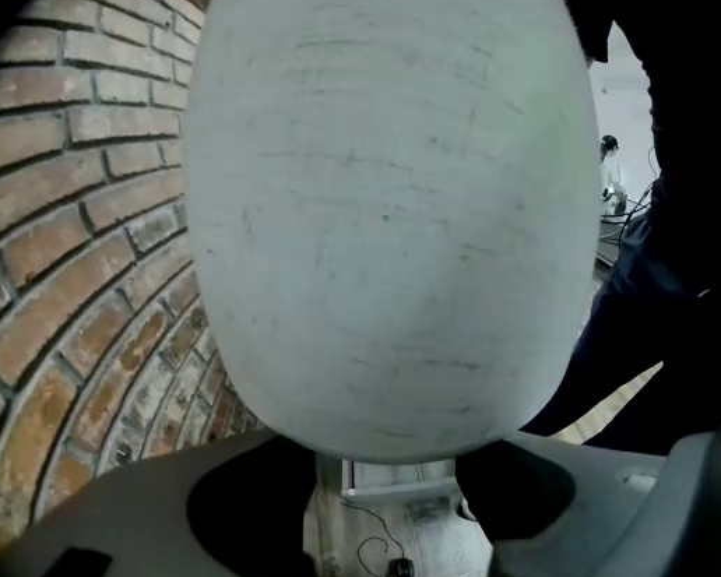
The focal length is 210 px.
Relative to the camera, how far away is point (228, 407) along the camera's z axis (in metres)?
0.403

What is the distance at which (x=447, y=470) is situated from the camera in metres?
0.313

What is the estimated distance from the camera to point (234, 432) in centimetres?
39.0

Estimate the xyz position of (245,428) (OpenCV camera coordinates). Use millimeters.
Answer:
(-299, 334, 437)

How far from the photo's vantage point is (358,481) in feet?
1.052

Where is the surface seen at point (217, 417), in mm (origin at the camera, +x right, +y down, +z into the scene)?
(-307, 253, 358)

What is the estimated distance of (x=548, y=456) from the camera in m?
0.034

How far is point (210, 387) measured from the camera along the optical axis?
0.365 meters

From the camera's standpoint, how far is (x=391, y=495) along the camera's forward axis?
0.914 feet

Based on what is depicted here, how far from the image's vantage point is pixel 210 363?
0.384 meters

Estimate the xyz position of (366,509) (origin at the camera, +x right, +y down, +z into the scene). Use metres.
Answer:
(-0.006, 0.701, 0.469)

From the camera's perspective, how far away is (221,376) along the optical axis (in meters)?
0.410
